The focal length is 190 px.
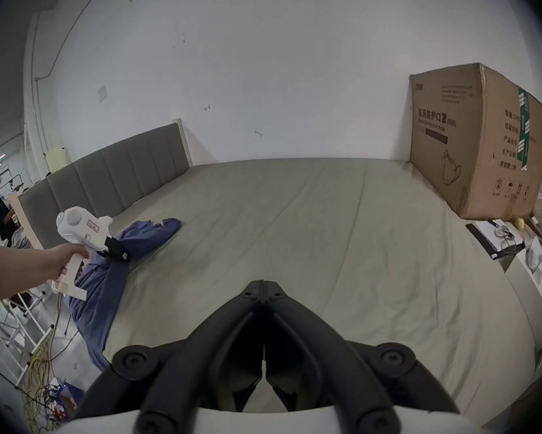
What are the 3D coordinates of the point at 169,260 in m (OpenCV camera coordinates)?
(-0.274, 0.123, 0.453)

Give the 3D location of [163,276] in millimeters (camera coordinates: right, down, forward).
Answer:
(-268, 153, 407)

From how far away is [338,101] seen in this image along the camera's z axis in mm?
849

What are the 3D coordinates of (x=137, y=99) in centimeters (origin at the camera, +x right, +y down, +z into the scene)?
(-113.9, -99.1, 111.0)

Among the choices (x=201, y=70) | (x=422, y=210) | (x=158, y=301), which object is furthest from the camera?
(x=201, y=70)

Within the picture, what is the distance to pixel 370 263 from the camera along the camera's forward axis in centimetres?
36.5

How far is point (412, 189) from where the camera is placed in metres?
0.60

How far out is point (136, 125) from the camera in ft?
4.12

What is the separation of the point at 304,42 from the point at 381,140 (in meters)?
0.70

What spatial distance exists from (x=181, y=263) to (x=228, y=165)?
2.793ft

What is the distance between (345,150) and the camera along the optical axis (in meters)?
0.99

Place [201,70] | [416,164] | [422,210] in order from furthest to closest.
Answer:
[201,70], [416,164], [422,210]

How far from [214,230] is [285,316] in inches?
19.82

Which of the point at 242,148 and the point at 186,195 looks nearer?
the point at 186,195

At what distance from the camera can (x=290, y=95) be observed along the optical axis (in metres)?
0.90

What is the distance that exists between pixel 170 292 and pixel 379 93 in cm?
122.8

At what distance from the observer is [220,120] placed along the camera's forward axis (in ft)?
3.57

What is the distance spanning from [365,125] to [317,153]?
332 mm

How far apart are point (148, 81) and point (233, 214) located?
4.639 ft

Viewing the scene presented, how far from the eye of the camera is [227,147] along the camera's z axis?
119.0 cm

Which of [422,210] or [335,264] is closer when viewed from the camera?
[335,264]

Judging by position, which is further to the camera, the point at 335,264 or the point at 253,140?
the point at 253,140

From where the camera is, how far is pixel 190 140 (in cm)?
122.5
